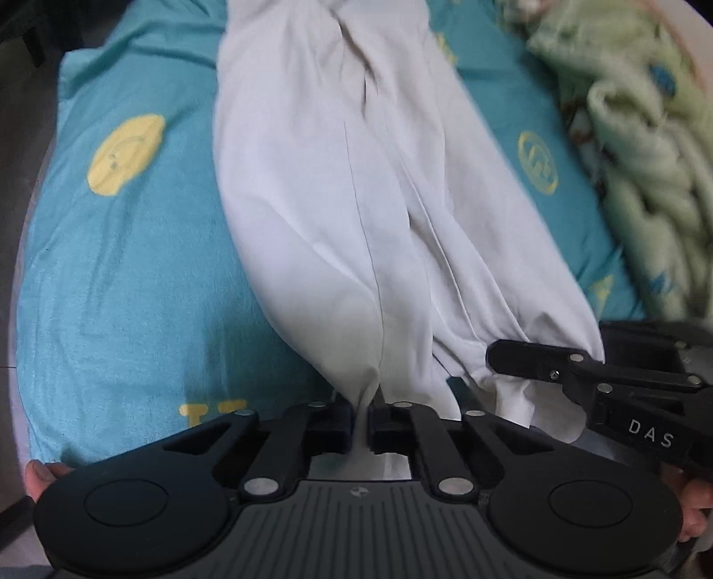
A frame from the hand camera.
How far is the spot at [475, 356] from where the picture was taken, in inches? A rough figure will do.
~7 inches
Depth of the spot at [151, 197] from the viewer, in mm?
~175 millimeters
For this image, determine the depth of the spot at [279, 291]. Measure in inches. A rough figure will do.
~6 inches
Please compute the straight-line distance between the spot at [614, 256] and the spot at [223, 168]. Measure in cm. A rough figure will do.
~45 centimeters
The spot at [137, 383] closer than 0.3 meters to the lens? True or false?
True
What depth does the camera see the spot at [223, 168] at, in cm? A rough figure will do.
~16 centimeters
